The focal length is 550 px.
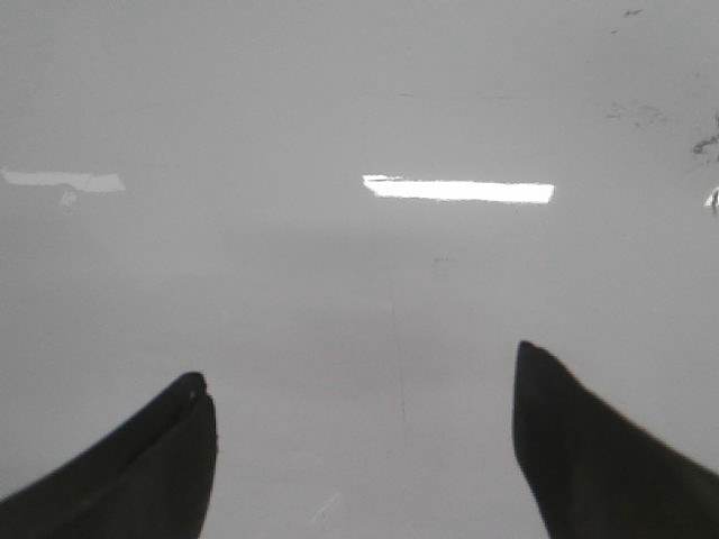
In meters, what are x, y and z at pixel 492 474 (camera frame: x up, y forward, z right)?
(-0.134, 0.344, 0.084)

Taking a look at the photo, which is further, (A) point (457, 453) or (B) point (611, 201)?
(A) point (457, 453)

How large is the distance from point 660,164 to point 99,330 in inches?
14.13

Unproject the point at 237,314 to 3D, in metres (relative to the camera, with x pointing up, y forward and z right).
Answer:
(-0.037, 0.353, -0.076)

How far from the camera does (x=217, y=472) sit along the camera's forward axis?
363 millimetres

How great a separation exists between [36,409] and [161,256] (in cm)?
13.6

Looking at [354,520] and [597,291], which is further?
[354,520]

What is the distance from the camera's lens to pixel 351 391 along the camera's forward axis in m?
0.349

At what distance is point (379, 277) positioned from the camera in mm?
342

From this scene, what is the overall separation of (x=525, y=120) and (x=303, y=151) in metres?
0.133

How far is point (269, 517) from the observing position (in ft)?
1.187

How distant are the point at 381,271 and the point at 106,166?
0.618 ft

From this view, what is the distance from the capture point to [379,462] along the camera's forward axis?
1.150ft

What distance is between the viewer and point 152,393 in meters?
0.363

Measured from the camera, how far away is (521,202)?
329mm

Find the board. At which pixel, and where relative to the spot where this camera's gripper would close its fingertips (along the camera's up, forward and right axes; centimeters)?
(360,282), offset (1.6, 22.7, 0.0)

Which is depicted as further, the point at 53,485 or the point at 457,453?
the point at 457,453

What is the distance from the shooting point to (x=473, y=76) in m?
0.328
